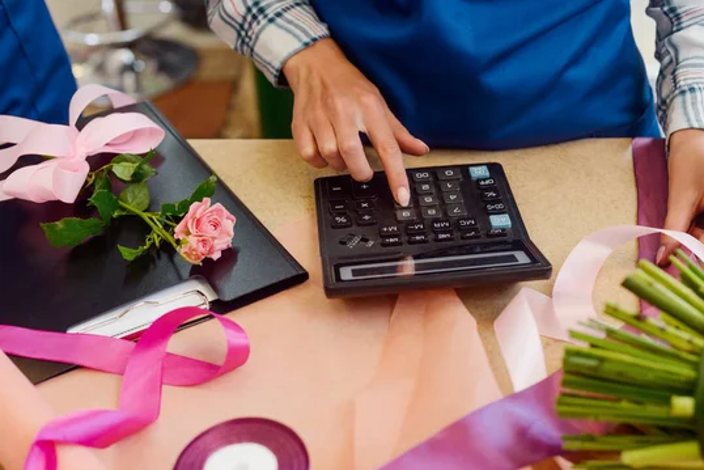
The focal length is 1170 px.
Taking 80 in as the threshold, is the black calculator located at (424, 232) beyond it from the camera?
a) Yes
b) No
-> b
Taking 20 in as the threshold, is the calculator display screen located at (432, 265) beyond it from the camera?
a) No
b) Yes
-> b
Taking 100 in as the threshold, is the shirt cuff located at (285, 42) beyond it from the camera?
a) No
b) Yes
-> a
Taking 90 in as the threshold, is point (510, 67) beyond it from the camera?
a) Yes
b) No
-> b
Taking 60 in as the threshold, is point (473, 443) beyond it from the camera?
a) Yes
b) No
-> b
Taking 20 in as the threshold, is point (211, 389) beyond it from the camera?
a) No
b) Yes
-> b
